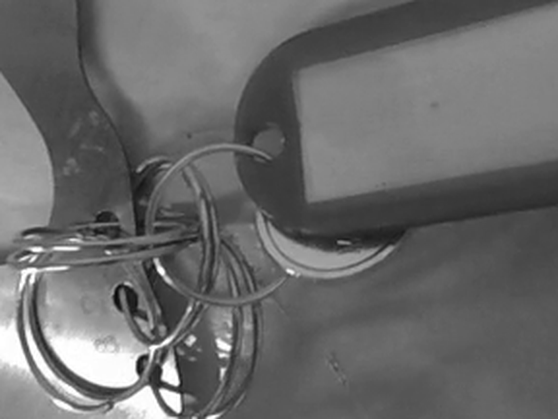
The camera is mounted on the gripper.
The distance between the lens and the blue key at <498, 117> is 74 mm.
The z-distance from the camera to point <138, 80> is 96 mm.
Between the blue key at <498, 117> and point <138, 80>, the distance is 45 mm.
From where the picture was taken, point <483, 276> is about 83 mm away.
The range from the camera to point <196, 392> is 99 mm.
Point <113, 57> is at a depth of 97 mm.
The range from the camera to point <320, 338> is 92 mm.
